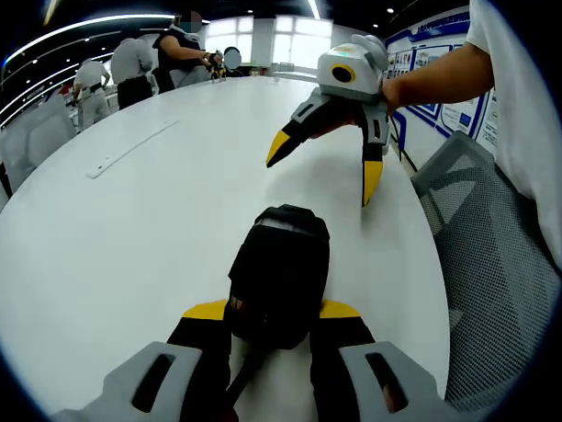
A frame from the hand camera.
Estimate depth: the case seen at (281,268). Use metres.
0.081

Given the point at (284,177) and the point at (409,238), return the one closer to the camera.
point at (409,238)

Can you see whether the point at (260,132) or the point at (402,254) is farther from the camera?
point at (260,132)

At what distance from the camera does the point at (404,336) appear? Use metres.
0.124

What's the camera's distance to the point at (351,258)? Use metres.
0.187

